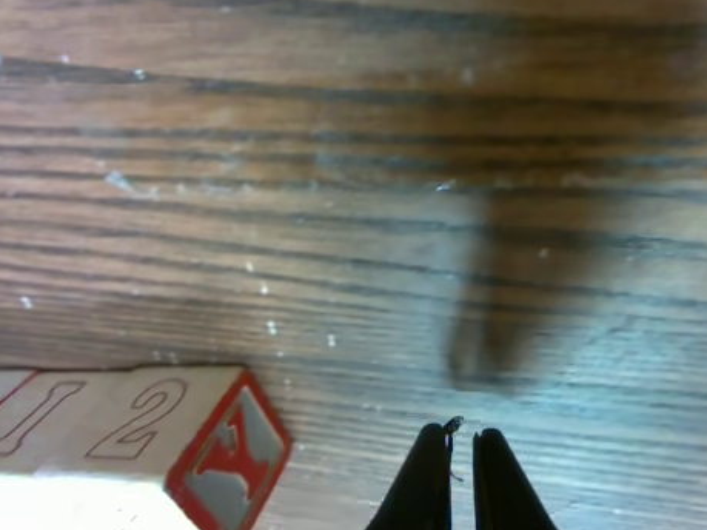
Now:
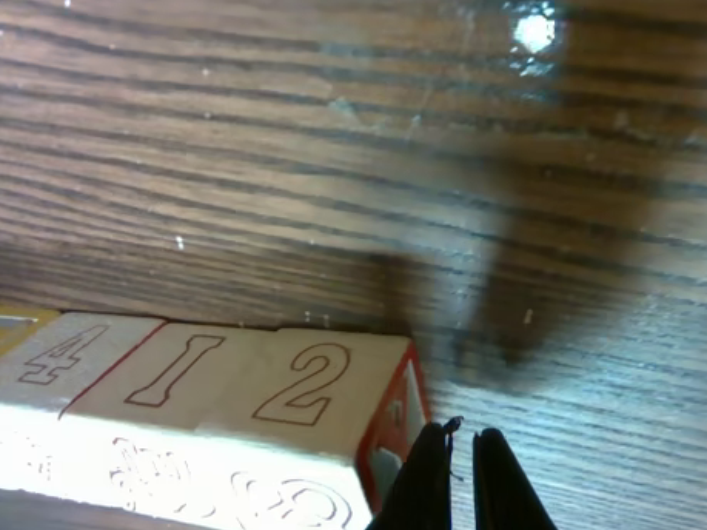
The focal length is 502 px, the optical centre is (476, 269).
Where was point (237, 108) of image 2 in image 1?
[33, 186]
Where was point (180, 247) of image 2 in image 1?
[29, 306]
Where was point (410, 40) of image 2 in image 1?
[152, 122]
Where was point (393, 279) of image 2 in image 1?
[213, 318]
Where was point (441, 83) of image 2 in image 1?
[189, 155]
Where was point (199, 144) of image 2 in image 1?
[12, 218]
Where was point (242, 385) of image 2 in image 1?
[90, 426]
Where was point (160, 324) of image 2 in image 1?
[31, 374]
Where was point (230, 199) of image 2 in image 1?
[55, 262]
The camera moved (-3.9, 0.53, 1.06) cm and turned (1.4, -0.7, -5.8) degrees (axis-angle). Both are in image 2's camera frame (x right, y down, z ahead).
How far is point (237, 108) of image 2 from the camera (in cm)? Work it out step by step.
Same point in image 1: (33, 186)
Lens distortion: small
Without the rotation = (33, 186) rotated by (-1.4, 0.7, 5.8) degrees = (56, 156)
Shift in x = 56 - 237 = -181 px
Pixels from centre = 56 - 476 = -420 px
Depth = (focal length × move right - pixels from centre × move ahead) / shift = (502 × (-3.9) - (-420) × 1.06) / (-181) = (-1957.8 - (-445.2)) / (-181) = -1512.6 / (-181) = 8.4 cm
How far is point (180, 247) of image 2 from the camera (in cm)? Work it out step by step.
Same point in image 1: (29, 306)
Lens distortion: small
Without the rotation = (29, 306) rotated by (-1.4, 0.7, 5.8) degrees = (37, 273)
Shift in x = 37 - 180 = -143 px
Pixels from centre = 37 - 476 = -439 px
Depth = (focal length × move right - pixels from centre × move ahead) / shift = (502 × (-3.9) - (-439) × 1.06) / (-143) = (-1957.8 - (-465.34)) / (-143) = -1492.46 / (-143) = 10.4 cm
